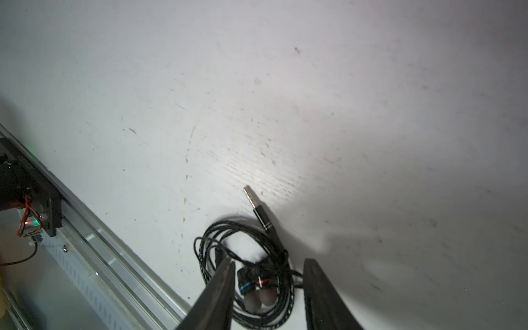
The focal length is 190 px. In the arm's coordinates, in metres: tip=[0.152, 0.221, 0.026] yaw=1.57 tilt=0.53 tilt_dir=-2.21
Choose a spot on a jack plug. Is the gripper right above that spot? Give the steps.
Jack plug: pixel (259, 206)
Spot straight below the gripper: (277, 251)
Offset right in the image ≈ -0.015 m
Offset up in the image ≈ 0.022 m
Image right, in the arm's axes = (cos(yaw), sin(yaw)) = (cos(1.57), sin(1.57)) = (0.001, 1.000)
Image up, in the arm's axes = (-sin(yaw), cos(yaw)) = (-1.000, 0.001)
Move = offset right * image right + offset up * image up = -0.015 * (0.001, 1.000) + 0.022 * (-1.000, 0.001) = (-0.022, -0.015) m
Goal = tip + move = (0.152, 0.221) + (-0.022, -0.015) = (0.130, 0.206) m
Distance to move = sqrt((-0.022)^2 + (-0.015)^2) = 0.027 m
Lined up (within 0.02 m)? 0.027 >= 0.02, so no
